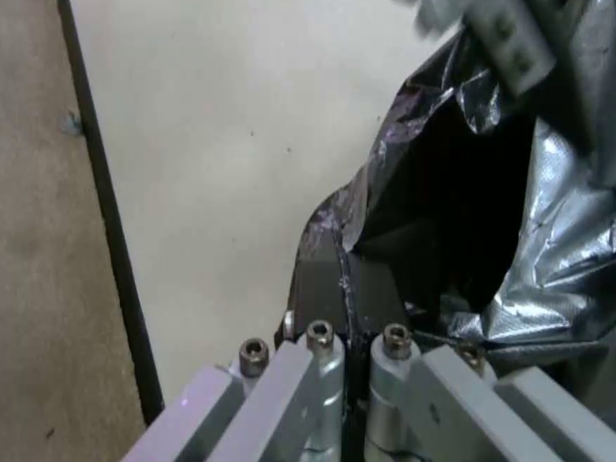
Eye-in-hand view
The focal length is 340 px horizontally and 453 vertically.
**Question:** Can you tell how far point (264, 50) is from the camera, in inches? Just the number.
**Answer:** 17.0

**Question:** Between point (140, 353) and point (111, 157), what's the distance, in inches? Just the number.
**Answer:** 12.8

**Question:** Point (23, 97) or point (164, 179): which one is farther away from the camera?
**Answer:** point (23, 97)

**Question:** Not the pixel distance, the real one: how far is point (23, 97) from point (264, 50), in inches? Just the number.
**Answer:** 24.3

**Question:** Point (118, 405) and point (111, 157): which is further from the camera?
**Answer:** point (111, 157)

